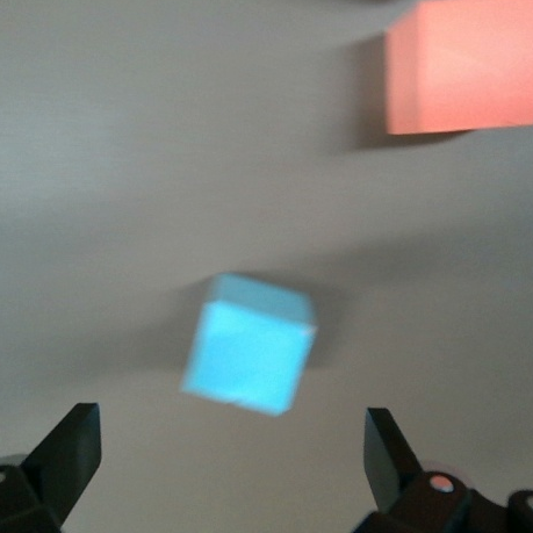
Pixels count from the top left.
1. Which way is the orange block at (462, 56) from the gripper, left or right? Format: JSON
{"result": "right"}
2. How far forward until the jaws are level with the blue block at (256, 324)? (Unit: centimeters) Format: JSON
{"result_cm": 10.1}
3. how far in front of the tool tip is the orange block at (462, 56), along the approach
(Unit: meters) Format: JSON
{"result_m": 0.076}
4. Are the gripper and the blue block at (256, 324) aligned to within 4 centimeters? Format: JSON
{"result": true}
